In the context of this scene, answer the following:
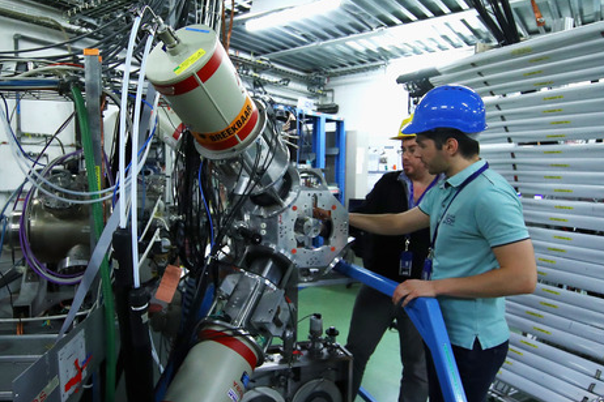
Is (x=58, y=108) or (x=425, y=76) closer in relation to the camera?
(x=425, y=76)

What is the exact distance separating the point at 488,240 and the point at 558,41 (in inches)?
53.4

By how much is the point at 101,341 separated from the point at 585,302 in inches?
90.7

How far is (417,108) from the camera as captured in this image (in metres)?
1.62

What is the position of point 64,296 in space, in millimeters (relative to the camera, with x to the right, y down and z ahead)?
(-1141, 471, 1973)

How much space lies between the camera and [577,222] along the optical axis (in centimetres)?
222

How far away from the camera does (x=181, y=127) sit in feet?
5.58

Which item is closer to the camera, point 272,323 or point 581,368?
point 272,323

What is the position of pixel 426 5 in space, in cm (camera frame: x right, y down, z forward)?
(124, -190, 437)

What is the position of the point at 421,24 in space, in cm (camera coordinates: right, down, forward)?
(126, -183, 462)

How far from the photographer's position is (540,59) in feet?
7.43

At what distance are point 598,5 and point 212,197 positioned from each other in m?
4.37

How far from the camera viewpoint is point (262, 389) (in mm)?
1668

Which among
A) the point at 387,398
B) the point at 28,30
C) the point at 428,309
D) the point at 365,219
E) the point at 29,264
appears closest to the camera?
the point at 428,309

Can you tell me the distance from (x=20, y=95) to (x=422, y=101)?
1456mm

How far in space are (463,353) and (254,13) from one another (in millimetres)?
3073

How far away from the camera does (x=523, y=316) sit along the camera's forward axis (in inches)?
95.4

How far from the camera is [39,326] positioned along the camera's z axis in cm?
164

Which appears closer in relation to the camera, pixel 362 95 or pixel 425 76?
pixel 425 76

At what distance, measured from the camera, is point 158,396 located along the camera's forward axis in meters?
1.35

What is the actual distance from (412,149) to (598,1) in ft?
10.6

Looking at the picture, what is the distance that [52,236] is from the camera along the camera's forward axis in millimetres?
1635

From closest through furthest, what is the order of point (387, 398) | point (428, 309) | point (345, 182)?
point (428, 309) → point (387, 398) → point (345, 182)
